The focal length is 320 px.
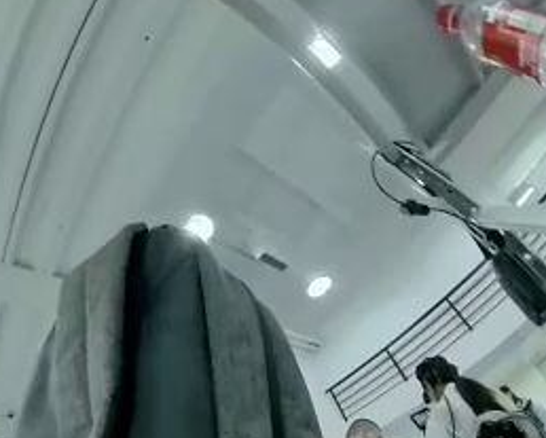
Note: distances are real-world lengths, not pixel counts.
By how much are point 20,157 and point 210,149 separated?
85.7cm

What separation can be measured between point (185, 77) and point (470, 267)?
5632 mm

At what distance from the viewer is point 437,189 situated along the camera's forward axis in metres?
0.604

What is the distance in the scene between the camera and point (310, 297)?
613.7cm

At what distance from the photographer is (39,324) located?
1604mm

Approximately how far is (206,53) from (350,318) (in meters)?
6.114

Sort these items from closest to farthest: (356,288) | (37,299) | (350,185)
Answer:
(37,299), (350,185), (356,288)

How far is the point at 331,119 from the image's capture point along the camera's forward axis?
4377 mm

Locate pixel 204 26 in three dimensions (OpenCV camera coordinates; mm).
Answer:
(-241, -825, 1331)

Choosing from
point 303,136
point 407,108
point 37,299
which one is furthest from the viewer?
point 303,136

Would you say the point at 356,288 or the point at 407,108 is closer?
the point at 407,108

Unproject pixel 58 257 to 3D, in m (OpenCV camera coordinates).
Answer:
(-1.154, 0.152, 1.490)

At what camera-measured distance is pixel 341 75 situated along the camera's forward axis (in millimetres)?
536

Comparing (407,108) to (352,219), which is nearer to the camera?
(407,108)

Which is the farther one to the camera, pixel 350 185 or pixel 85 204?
pixel 350 185

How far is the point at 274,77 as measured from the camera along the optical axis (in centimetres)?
131.8

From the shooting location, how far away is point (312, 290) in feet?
19.796

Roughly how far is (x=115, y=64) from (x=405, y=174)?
118.4cm

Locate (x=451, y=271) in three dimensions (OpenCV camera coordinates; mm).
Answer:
(3144, 758, 5591)

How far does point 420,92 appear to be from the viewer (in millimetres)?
571

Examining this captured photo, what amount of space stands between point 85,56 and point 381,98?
3.863 ft

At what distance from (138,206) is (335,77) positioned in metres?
1.052

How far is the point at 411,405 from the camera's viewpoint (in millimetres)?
4998
